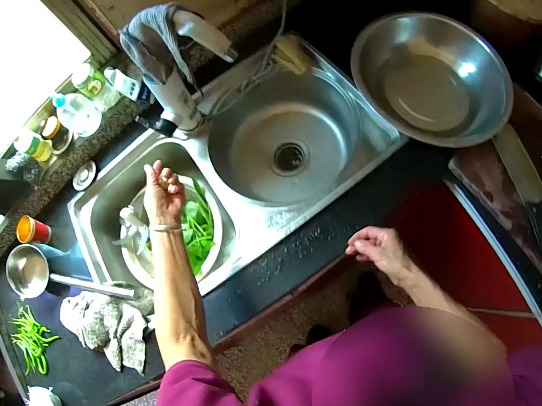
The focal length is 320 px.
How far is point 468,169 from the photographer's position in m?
0.54

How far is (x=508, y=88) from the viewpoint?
0.49 m

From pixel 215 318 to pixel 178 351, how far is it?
0.772 ft

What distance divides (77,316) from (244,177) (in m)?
0.55

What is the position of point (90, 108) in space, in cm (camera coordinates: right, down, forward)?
(-44.3, -23.1, 67.6)

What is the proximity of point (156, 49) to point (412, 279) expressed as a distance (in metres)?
0.53

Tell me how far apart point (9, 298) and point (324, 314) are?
1.23m

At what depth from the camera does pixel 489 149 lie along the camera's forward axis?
52.5 centimetres

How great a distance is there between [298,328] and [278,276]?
0.84m

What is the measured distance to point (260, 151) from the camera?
2.811 feet

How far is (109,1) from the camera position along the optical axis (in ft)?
1.59

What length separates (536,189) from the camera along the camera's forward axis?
479 mm

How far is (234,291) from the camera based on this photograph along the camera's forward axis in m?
0.60

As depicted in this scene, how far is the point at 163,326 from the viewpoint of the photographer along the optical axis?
1.308 ft

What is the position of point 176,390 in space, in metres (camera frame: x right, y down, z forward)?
(-0.092, 0.182, 0.264)

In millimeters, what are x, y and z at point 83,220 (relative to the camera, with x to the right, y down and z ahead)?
(-490, 46, 739)

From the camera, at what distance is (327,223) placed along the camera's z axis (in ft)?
1.97

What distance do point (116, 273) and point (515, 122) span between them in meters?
0.98
